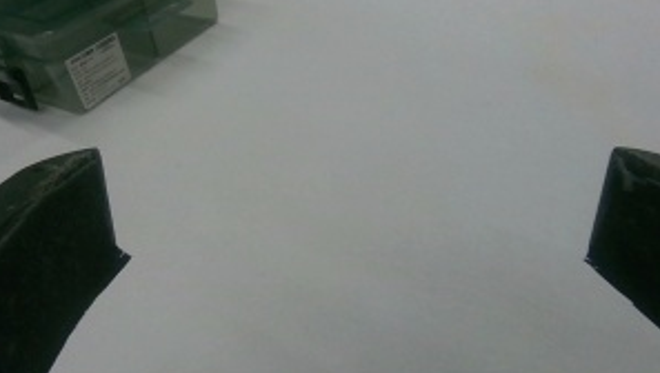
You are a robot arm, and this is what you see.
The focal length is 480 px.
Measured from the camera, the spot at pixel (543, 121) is 22.8 cm away.
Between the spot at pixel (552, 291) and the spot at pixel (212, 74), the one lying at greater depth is the spot at pixel (212, 74).
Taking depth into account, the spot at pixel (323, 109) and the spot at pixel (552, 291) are 13.7 cm apart.
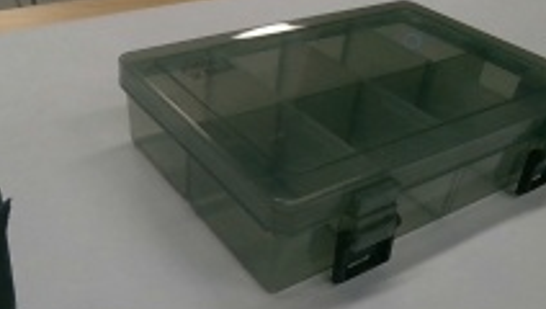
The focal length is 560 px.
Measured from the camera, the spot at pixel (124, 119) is 30.9 cm away.
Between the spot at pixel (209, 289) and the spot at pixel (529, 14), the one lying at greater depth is the spot at pixel (529, 14).
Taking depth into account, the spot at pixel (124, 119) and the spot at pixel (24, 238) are 10.4 cm apart.
